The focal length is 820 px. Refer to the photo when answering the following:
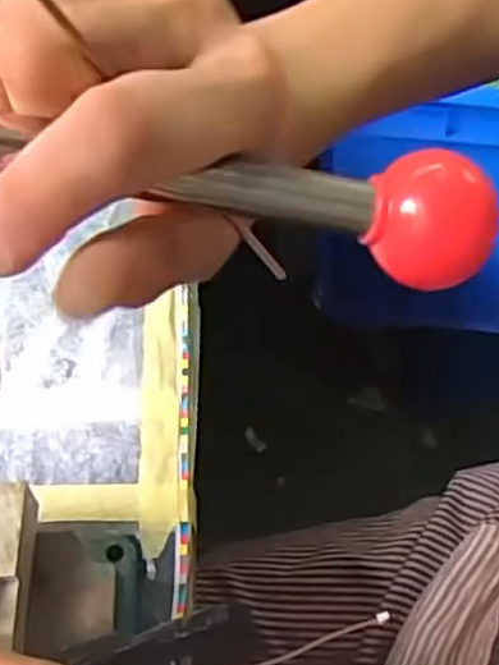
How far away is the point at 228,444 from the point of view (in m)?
1.216

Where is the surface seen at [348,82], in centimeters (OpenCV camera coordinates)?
(3.7, -8.8, 30.3)

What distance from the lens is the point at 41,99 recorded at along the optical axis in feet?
0.623

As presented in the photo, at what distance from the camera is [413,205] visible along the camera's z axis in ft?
0.707

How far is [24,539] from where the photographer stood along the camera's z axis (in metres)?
0.326

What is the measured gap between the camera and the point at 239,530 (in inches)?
47.06

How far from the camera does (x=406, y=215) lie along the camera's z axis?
0.216 metres

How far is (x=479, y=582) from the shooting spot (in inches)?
16.80

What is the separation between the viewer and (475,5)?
0.324m

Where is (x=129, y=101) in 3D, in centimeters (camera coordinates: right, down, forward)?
(-2.4, -4.7, 18.2)

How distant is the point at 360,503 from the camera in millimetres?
1235

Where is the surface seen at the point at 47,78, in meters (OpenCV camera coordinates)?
(-0.042, -0.053, 0.187)
